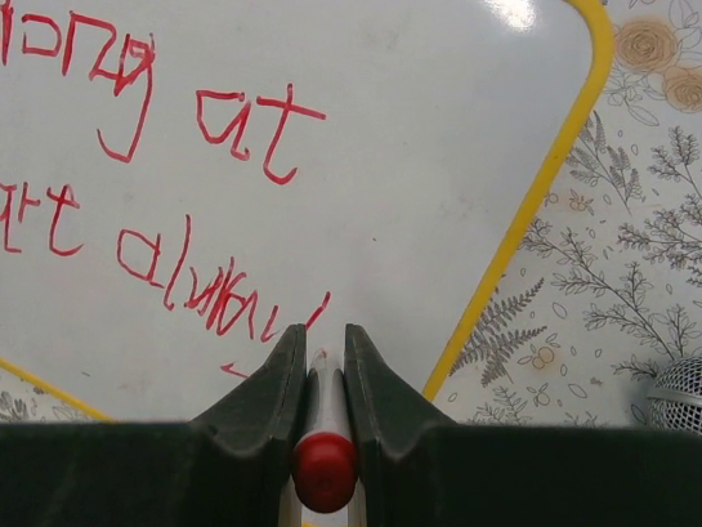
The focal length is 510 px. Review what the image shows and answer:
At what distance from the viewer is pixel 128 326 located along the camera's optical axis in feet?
0.844

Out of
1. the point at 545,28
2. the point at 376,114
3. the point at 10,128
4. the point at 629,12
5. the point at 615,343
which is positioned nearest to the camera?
the point at 545,28

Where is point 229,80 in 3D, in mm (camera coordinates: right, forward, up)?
(-48, 199, 72)

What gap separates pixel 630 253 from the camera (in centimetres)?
29.4

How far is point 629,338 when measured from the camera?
0.282 m

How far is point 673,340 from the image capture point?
27.8 centimetres

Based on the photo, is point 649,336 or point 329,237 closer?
point 329,237

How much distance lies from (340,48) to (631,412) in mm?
236

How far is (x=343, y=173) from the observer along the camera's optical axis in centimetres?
19.9

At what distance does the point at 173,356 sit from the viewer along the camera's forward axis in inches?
10.07

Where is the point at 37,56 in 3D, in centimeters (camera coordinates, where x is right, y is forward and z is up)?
(-13.9, 21.9, 9.2)

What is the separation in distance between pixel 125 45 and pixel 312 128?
88 millimetres

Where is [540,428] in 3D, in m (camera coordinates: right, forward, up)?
(0.013, 0.035, -0.011)

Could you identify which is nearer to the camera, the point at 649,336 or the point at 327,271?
the point at 327,271

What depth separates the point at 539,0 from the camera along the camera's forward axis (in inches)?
6.45

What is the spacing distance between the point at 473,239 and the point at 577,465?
165 mm

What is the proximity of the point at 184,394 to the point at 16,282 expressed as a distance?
113 millimetres

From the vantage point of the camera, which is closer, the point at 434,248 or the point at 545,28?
the point at 545,28

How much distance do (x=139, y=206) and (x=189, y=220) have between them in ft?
0.087

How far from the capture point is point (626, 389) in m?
0.274

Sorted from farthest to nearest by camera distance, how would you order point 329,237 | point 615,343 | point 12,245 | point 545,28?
point 615,343 > point 12,245 > point 329,237 > point 545,28

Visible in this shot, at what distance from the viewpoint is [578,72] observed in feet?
0.546

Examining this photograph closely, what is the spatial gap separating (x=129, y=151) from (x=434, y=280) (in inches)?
5.72
